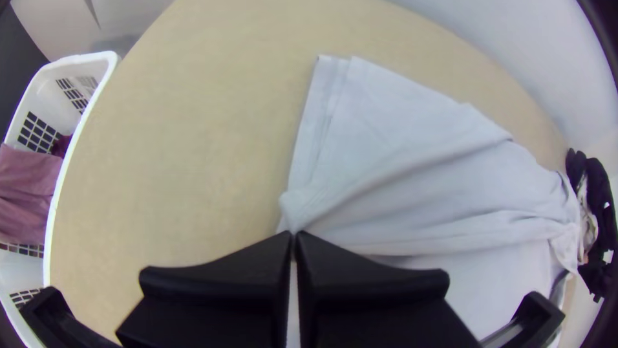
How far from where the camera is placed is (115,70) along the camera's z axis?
0.175 m

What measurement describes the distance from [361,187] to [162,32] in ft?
0.986

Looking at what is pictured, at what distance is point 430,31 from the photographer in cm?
27.2

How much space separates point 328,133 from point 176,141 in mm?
127

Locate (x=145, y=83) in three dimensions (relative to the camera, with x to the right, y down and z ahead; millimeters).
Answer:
(-171, -98, 174)

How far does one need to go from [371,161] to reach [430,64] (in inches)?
7.49

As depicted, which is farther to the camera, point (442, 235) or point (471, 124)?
point (471, 124)

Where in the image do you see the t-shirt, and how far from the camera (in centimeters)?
(399, 167), 16.4 centimeters

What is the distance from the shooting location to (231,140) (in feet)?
0.552

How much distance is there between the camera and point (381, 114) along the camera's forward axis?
0.623 feet

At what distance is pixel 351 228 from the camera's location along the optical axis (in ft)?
0.498

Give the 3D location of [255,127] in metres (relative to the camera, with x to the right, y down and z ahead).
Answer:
(-0.043, -0.038, 0.175)

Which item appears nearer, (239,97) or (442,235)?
(442,235)

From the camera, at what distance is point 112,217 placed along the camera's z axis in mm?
133

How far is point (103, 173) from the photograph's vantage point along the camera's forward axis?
14.2cm

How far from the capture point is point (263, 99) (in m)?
0.184

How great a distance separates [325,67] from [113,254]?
0.854 ft
